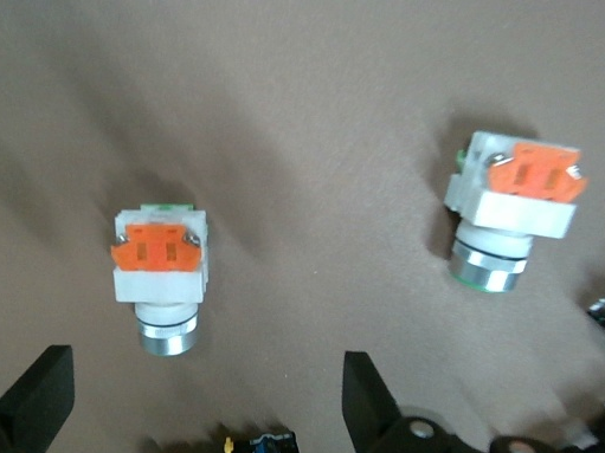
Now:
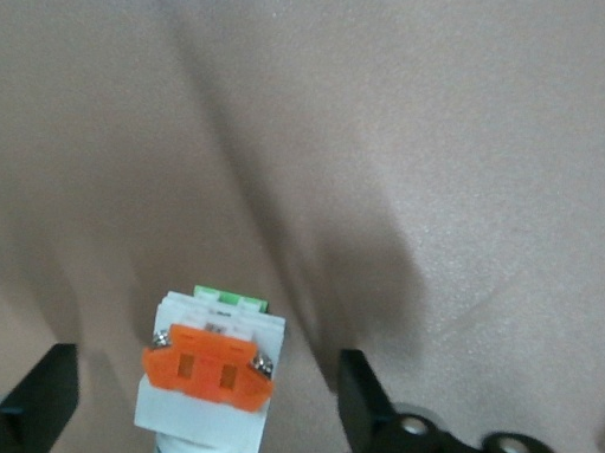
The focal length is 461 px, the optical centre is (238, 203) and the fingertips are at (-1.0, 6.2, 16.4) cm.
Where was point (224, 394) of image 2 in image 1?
[171, 264]
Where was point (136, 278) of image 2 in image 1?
[98, 210]
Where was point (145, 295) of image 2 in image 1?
[107, 220]
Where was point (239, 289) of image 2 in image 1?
[172, 200]
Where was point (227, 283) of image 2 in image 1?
[163, 198]
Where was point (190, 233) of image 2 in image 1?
[128, 168]
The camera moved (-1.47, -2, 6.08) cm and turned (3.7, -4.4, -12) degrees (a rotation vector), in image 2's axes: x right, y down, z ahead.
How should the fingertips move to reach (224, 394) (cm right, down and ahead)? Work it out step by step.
Same point in image 1: (171, 264)
Lens distortion: small
With the camera's turn undone = (171, 264) rotated by (-3.7, 4.4, 12) degrees = (192, 282)
Disparity in y = 282 - 394 = -112 px
Pixels from centre = 282 - 203 = 79 px
Depth = (focal length * move down - pixels from centre * move ahead) / disparity = (461 * (-2) - 79 * 6.08) / (-112) = (-922 - 480.32) / (-112) = -1402.32 / (-112) = 12.5 cm
Right of the camera = (x - centre x) * depth / focal length = (224 - 238) * 12.5 / 461 = -0.4 cm
Down from the camera = (y - centre y) * depth / focal length = (394 - 203) * 12.5 / 461 = 5.2 cm
Offset = (right, down, depth) - fingertips = (-0.4, 5.2, 12.5) - (-1.0, 6.2, 16.4) = (0.6, -1.0, -3.9) cm
If I closed now, would that point be between the fingertips? maybe
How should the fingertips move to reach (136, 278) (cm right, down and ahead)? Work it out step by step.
Same point in image 1: (98, 210)
Lens distortion: small
With the camera's turn undone = (98, 210) rotated by (-3.7, 4.4, 12) degrees = (134, 214)
Disparity in y = 214 - 278 = -64 px
Pixels from centre = 214 - 203 = 11 px
Depth = (focal length * move down - pixels from centre * move ahead) / disparity = (461 * (-2) - 11 * 6.08) / (-64) = (-922 - 66.88) / (-64) = -988.88 / (-64) = 15.5 cm
Right of the camera = (x - centre x) * depth / focal length = (136 - 238) * 15.5 / 461 = -3.4 cm
Down from the camera = (y - centre y) * depth / focal length = (278 - 203) * 15.5 / 461 = 2.5 cm
Offset = (right, down, depth) - fingertips = (-3.4, 2.5, 15.5) - (-1.0, 6.2, 16.4) = (-2.4, -3.7, -0.9) cm
If I closed now, would that point be between the fingertips? no
